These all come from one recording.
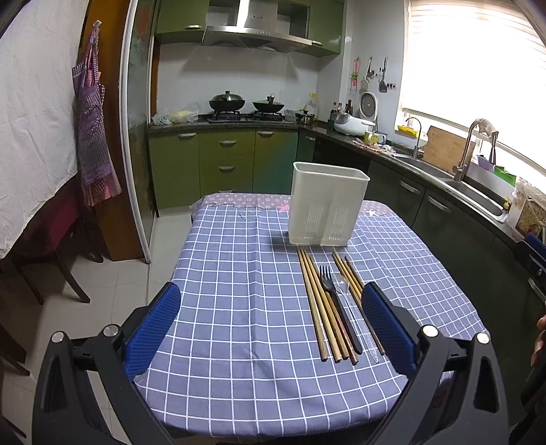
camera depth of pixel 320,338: 0.271m
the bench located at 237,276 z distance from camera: 0.369m
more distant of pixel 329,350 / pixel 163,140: Pixel 163,140
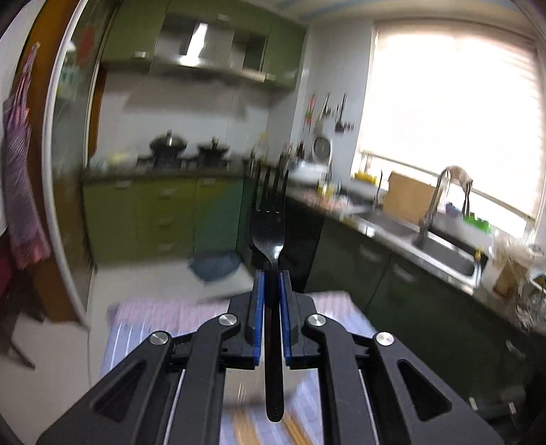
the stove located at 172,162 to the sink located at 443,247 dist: 1.953m
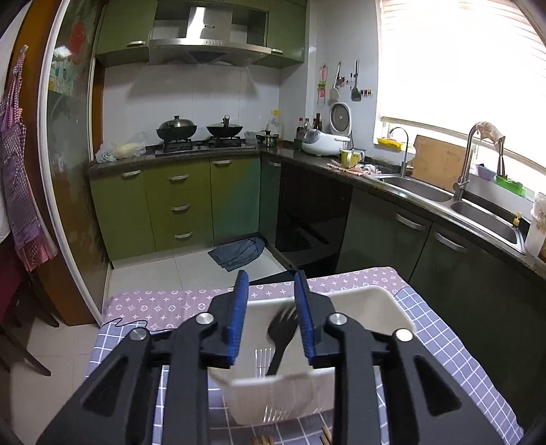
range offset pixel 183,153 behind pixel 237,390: 1.282m
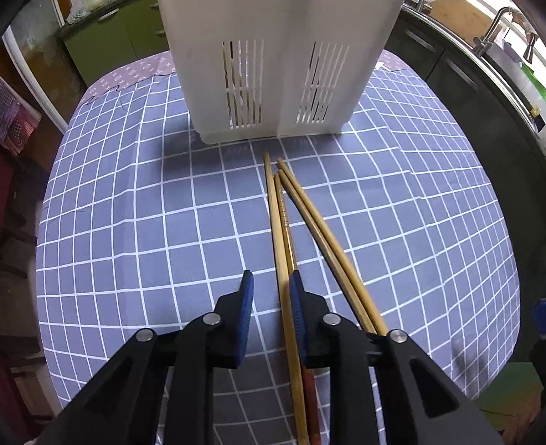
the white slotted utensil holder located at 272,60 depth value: 0.108m
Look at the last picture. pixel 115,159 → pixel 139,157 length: 0.032m
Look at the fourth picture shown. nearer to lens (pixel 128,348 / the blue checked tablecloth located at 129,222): Pixel 128,348
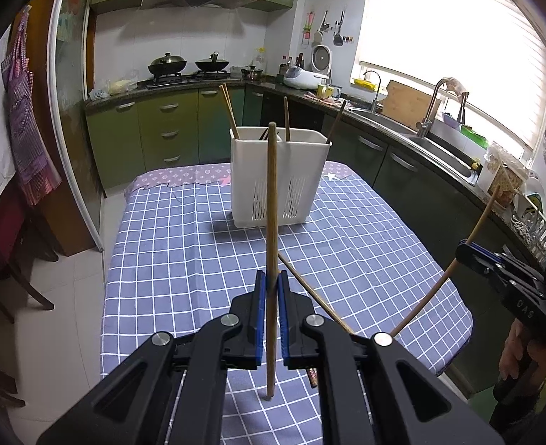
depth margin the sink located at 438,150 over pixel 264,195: 0.545m
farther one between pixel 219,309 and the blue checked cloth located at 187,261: The blue checked cloth located at 187,261
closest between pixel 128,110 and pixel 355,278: Pixel 355,278
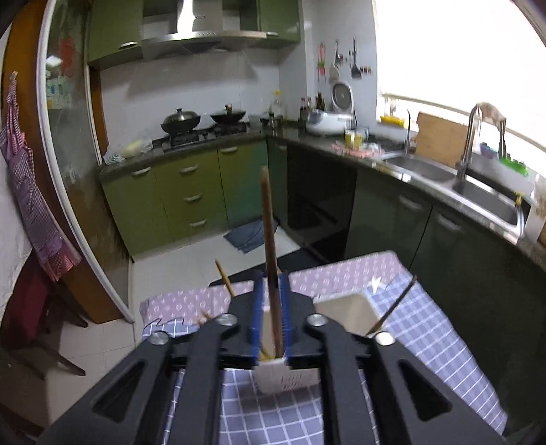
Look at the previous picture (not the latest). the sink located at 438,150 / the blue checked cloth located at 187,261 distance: 1.254m
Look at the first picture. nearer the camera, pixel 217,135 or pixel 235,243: Pixel 235,243
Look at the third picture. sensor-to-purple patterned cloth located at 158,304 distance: 0.325m
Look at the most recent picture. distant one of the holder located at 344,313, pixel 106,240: Pixel 106,240
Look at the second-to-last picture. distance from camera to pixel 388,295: 0.305m
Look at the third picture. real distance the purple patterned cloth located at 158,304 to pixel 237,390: 0.296m
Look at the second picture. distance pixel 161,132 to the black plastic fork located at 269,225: 2.034m
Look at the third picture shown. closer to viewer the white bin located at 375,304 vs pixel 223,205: The white bin located at 375,304
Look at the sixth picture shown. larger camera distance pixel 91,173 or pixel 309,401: Pixel 91,173
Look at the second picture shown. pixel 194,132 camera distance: 1.888m
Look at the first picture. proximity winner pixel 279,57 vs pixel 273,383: Pixel 273,383
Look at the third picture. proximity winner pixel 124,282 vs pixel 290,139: Pixel 124,282
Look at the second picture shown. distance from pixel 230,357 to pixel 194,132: 2.162m
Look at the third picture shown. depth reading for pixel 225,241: 1.819m
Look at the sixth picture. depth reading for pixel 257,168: 1.720m
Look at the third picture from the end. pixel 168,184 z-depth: 0.164m
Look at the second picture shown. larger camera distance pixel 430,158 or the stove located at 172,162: The stove located at 172,162
